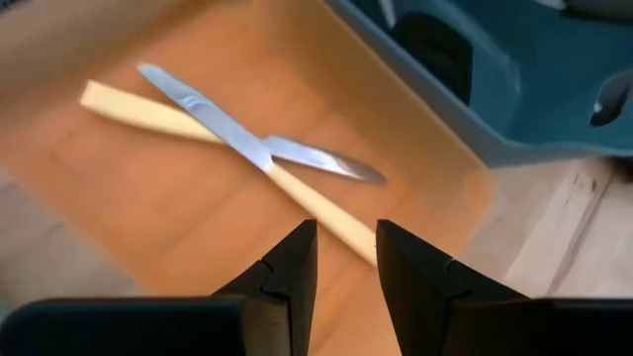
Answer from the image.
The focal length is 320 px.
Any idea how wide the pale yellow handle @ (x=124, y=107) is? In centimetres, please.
1.7 cm
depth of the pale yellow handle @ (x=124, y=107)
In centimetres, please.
20.1 cm
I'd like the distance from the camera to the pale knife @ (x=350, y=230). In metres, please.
0.235 m
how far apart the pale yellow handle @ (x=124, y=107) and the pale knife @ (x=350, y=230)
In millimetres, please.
172 mm
